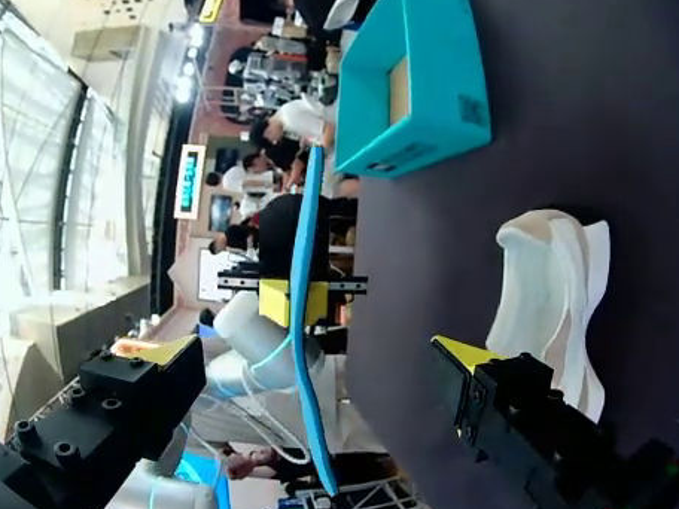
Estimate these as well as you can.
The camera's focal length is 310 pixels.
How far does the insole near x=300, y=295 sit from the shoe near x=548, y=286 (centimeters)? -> 23 centimeters.
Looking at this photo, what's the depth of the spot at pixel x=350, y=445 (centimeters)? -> 96 centimeters.
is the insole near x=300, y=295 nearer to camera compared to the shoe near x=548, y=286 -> Yes.
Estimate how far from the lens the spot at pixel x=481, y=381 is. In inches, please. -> 3 inches.
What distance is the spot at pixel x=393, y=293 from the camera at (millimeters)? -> 704 millimeters.
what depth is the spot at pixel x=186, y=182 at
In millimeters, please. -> 6298 millimeters.
